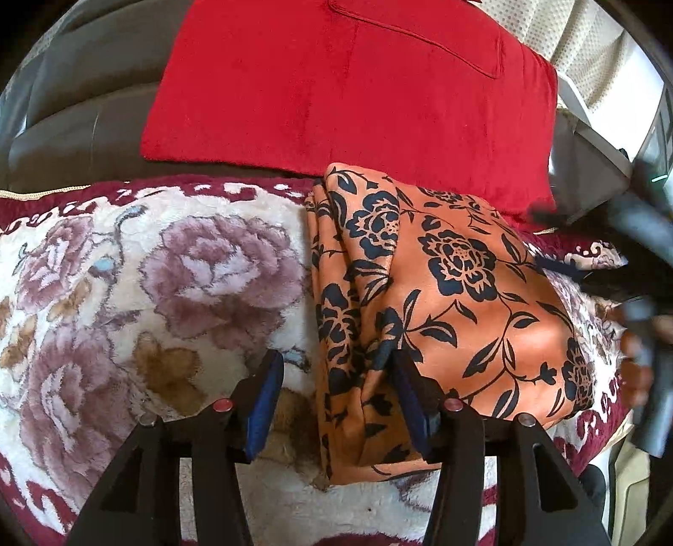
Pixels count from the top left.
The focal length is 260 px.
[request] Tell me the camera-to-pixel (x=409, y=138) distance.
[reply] 15.1 in
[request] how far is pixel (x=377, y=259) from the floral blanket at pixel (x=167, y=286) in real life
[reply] 5.8 in
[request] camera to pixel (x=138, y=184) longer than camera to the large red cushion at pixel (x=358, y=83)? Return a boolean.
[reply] false
